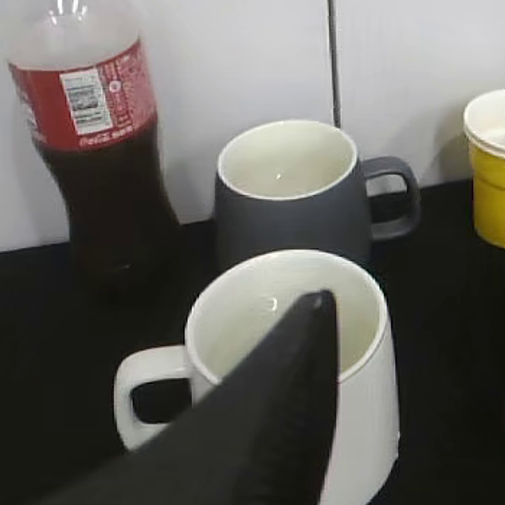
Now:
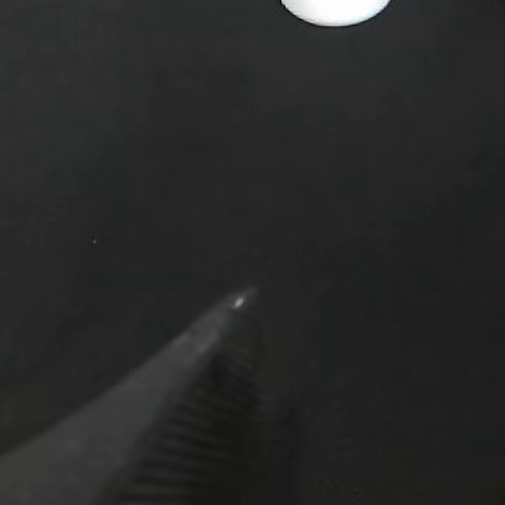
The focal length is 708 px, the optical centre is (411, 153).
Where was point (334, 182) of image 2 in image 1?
out of view
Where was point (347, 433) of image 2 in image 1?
out of view
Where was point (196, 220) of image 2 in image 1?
out of view
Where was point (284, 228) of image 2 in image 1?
out of view
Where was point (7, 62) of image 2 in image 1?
out of view
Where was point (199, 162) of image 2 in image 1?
out of view
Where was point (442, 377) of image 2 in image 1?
out of view
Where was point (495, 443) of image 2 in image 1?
out of view
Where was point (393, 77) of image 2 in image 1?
out of view
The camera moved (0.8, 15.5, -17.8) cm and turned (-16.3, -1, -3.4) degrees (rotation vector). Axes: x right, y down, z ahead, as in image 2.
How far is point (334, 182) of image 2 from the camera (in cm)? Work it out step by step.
Match in image 1: out of view, so can't triangulate
Depth by eye ≈ 40.3 cm
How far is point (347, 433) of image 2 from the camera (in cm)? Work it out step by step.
Match in image 1: out of view, so can't triangulate
Depth by eye ≈ 31.1 cm
